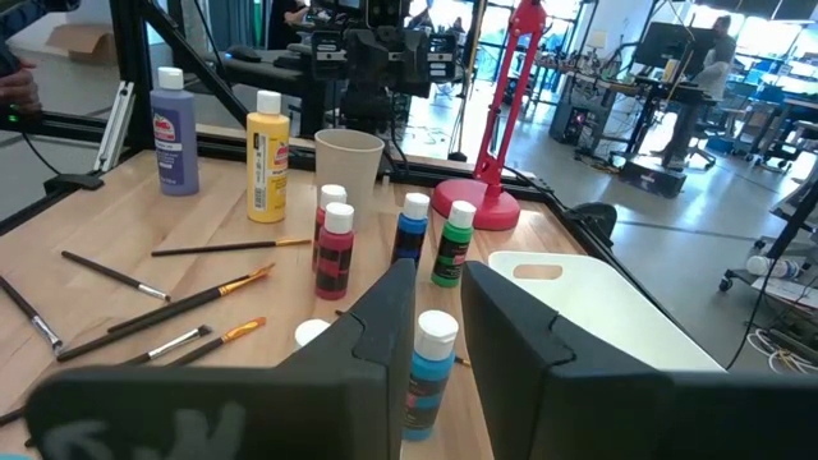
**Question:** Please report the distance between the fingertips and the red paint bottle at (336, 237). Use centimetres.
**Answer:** 29.7 cm

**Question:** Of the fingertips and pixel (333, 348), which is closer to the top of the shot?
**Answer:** the fingertips

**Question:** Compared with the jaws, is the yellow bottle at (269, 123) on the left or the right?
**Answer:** left

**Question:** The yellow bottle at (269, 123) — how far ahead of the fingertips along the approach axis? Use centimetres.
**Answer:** 39.9 cm

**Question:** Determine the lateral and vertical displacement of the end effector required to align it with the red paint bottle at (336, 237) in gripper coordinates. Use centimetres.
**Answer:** left by 7.7 cm, down by 8.8 cm

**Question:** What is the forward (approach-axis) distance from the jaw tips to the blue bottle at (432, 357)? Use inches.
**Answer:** 5.0 in

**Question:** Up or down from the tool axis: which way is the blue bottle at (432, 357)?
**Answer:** down

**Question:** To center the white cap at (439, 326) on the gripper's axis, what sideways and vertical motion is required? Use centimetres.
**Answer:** right by 1.1 cm, down by 9.5 cm

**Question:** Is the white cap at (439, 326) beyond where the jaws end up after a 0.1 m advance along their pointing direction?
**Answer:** yes

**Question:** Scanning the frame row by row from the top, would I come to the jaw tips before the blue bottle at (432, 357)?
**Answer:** yes

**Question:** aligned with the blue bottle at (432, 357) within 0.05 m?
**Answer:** no

